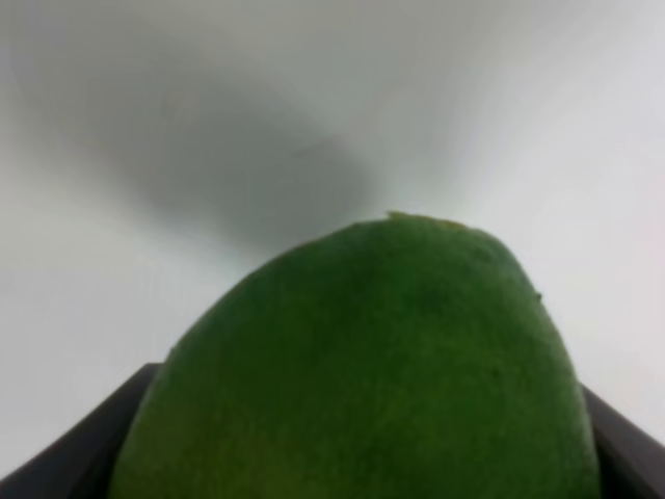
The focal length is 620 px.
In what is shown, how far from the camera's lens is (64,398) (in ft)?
0.576

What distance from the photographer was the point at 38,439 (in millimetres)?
180

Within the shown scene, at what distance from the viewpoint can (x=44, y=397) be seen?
0.574 ft

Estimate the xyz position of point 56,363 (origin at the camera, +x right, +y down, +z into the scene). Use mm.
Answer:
(-74, 30, 171)

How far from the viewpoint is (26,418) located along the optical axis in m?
0.177

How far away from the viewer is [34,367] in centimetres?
17.2

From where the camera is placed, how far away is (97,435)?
89 mm

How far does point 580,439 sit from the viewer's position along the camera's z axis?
87 mm

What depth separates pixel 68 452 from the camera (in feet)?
0.280

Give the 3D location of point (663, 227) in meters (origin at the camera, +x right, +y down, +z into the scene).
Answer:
(0.086, -0.007, 0.164)

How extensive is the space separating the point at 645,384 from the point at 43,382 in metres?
0.168

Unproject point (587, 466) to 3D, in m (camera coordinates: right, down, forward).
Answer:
(0.035, 0.029, 0.086)

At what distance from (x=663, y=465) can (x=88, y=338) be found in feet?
0.456

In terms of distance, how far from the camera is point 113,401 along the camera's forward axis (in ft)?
0.327

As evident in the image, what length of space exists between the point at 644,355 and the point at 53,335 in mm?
161
